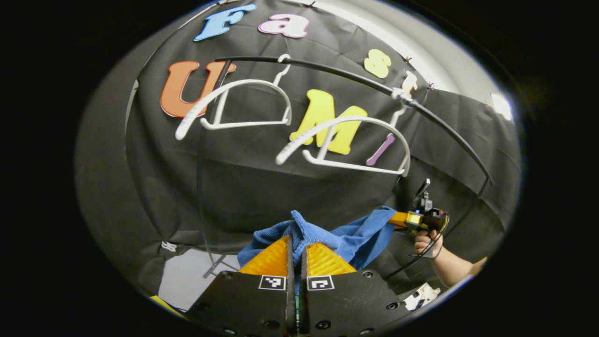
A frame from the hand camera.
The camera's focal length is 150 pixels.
Operator: How much extra distance from the camera does the spot at (x=373, y=149) have compared with the spot at (x=297, y=72)? Answer in a sentence.
Robot: Relative to the camera, the spot at (x=373, y=149) is deeper than the spot at (x=297, y=72) by 10.4 inches.
Operator: Estimate how far from the lens the spot at (x=258, y=217) is. Answer in a sentence.
Robot: Judging by eye, the spot at (x=258, y=217) is 30.6 inches from the camera.
Operator: Now find how far the spot at (x=331, y=76) is from the spot at (x=348, y=189). Answer in a sentence.
Robot: A straight line from the spot at (x=348, y=189) to the spot at (x=331, y=76) would be 26.5 inches long.
Operator: Given the spot at (x=239, y=164) and the spot at (x=348, y=189), return the one farther from the camera. Answer in a sentence.
Robot: In terms of distance to the camera, between the spot at (x=239, y=164) and the spot at (x=348, y=189) the larger belongs to the spot at (x=348, y=189).
